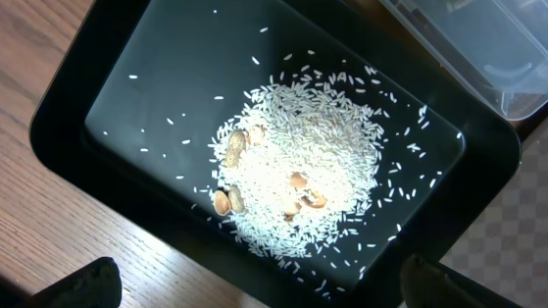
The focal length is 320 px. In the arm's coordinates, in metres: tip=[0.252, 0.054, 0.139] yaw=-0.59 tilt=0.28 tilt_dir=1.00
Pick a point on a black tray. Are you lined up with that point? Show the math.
Black tray: at (198, 38)
Going straight down, the gripper lands at: (257, 172)
Error right in the picture ≈ -0.043 m
Error up in the picture ≈ 0.095 m
Picture right, in the arm's axes = (cos(yaw), sin(yaw)) = (cos(-0.59), sin(-0.59)) = (0.831, -0.556)
Picture up, in the arm's axes = (-sin(yaw), cos(yaw)) = (0.556, 0.831)
Move = error right * picture right + error up * picture up = -0.043 * (0.831, -0.556) + 0.095 * (0.556, 0.831) = (0.017, 0.103) m
Target = tip + move = (0.252, 0.054) + (0.017, 0.103) = (0.269, 0.157) m
Distance to move = sqrt(0.017^2 + 0.103^2) = 0.104 m
Lined up (within 0.02 m)? 0.104 >= 0.02, so no
